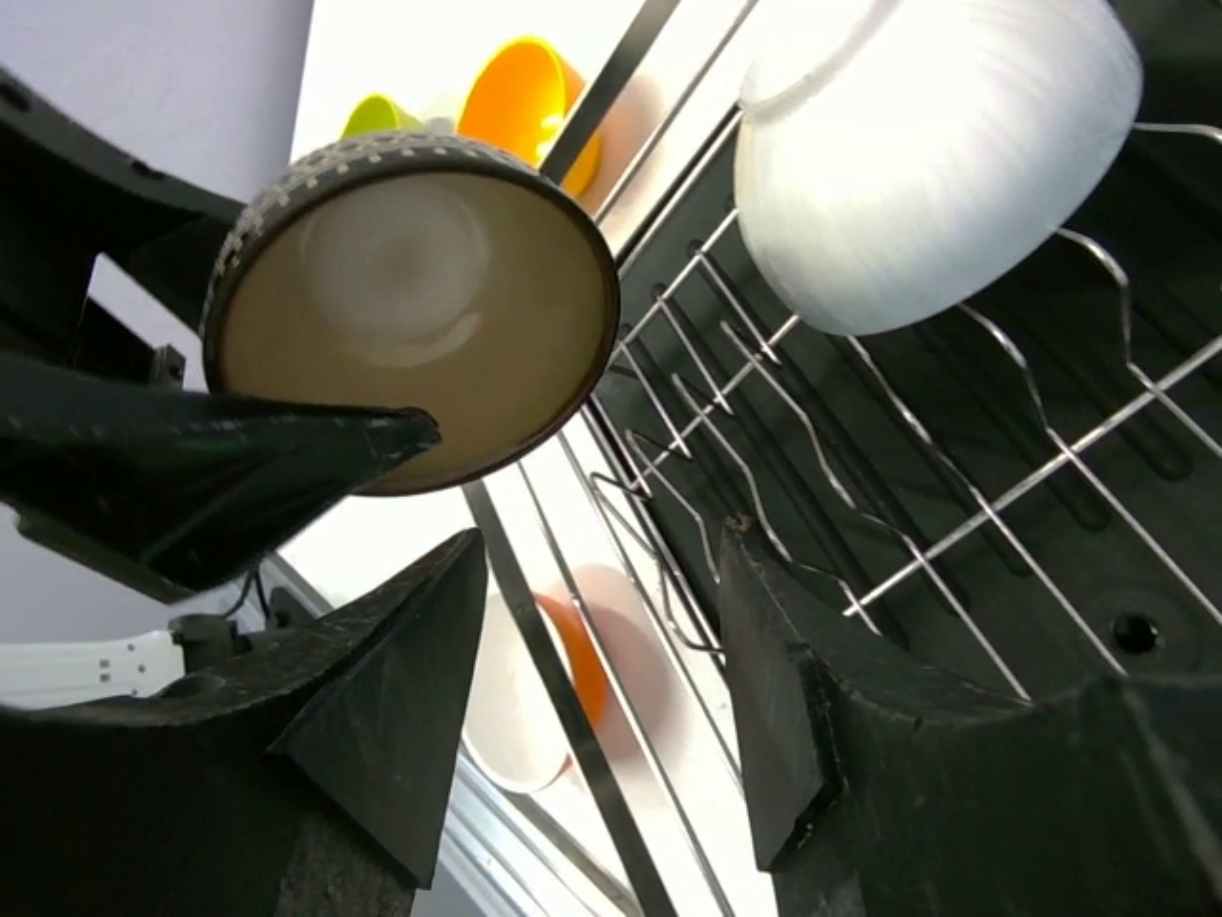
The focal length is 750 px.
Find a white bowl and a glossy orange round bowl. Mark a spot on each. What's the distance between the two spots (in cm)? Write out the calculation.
White bowl: at (923, 138), depth ≈ 18.4 cm
Glossy orange round bowl: at (524, 94), depth ≈ 47.9 cm
Gap in the image plane ≈ 20.6 cm
Depth gap = 47.9 − 18.4 = 29.5 cm
Straight-line distance = √(gap in the image plane² + depth gap²) = √(20.6² + 29.5²) = 36.0 cm
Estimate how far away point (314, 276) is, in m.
0.182
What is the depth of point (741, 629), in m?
0.112
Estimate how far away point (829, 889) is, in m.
0.072
